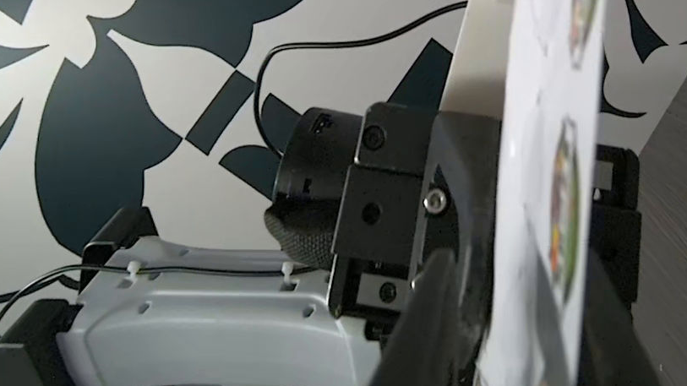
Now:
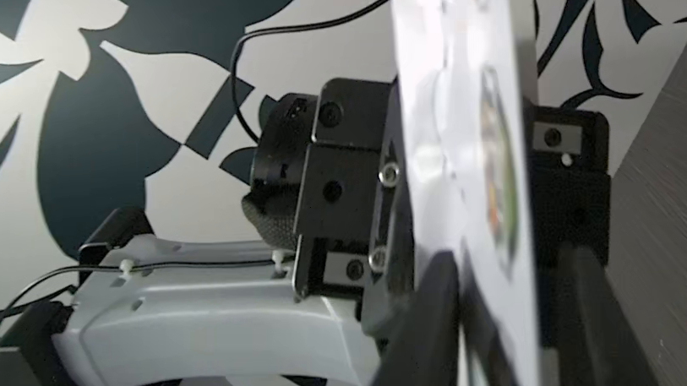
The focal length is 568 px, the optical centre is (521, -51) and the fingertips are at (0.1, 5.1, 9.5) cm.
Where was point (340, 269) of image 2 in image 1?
[373, 290]
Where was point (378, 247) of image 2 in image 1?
[421, 273]
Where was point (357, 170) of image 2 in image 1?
[395, 193]
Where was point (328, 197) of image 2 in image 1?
[366, 219]
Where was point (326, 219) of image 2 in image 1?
[362, 240]
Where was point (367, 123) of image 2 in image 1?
[409, 149]
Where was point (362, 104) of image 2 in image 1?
[406, 129]
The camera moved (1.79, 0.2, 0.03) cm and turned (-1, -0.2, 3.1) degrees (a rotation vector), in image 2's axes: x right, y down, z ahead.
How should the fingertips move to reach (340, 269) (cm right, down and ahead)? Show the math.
Same point in image 1: (373, 290)
Lens distortion: small
Corrected for the turn = (373, 290) rotated by (1, 0.2, -3.1) degrees = (395, 284)
Disparity in x = 395 − 340 = 55 px
Pixels from centre = 395 − 521 = -126 px
Depth = (focal length × move right − pixels from centre × move ahead) / disparity = (568 × 1.79 − (-126) × 0.03) / 55 = (1016.72 − (-3.78)) / 55 = 1020.5 / 55 = 18.6 cm
Right of the camera ≈ -5.9 cm
Down from the camera ≈ 9.8 cm
From the fingertips = (right, down, depth) − fingertips = (-5.9, 9.8, 18.6) − (0.1, 5.1, 9.5) = (-6.0, 4.7, 9.1) cm
Between the fingers? no
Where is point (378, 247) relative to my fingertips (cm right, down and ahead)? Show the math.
Same point in image 1: (421, 273)
Lens distortion: small
Corrected for the turn = (421, 273) rotated by (1, 0.2, -3.1) degrees = (441, 265)
Disparity in x = 441 − 378 = 63 px
Pixels from centre = 441 − 521 = -80 px
Depth = (focal length × move right − pixels from centre × move ahead) / disparity = (568 × 1.79 − (-80) × 0.03) / 63 = (1016.72 − (-2.4)) / 63 = 1019.12 / 63 = 16.2 cm
Right of the camera ≈ -4.0 cm
Down from the camera ≈ 7.9 cm
From the fingertips = (right, down, depth) − fingertips = (-4.0, 7.9, 16.2) − (0.1, 5.1, 9.5) = (-4.1, 2.8, 6.7) cm
Between the fingers? no
